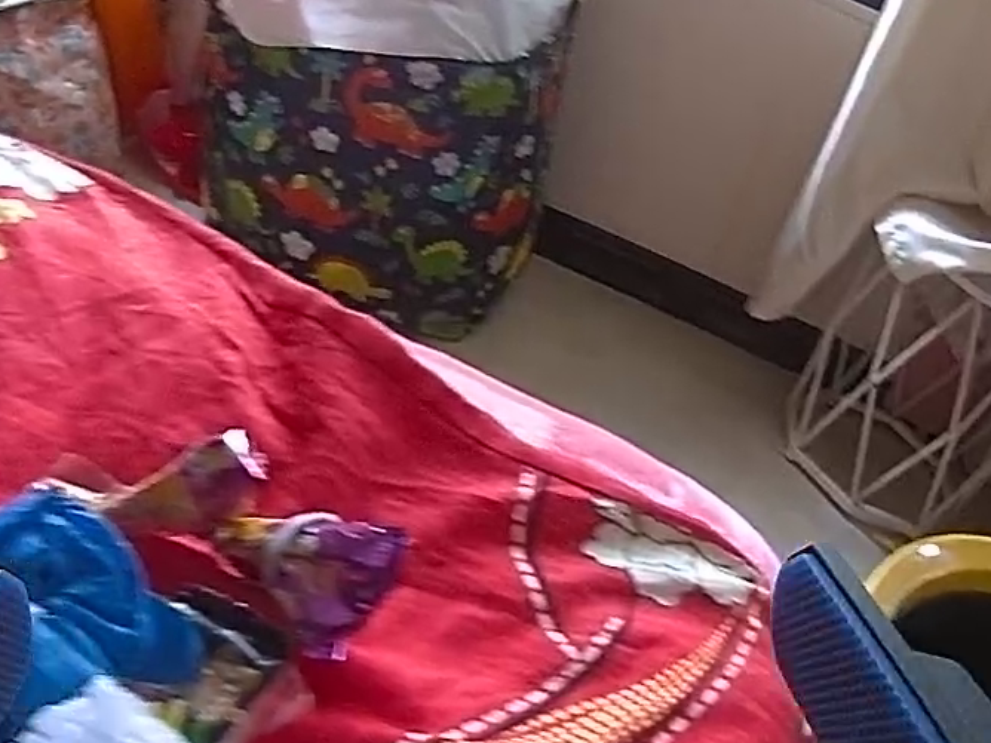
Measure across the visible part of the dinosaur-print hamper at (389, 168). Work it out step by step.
Physical size ≈ 49.4 cm
Endpoints: (205, 161), (541, 175)
Apparent size = √((541 - 205)² + (175 - 161)²) = 336 px
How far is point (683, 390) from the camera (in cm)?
139.6
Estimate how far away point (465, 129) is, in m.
1.152
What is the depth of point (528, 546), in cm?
33.7
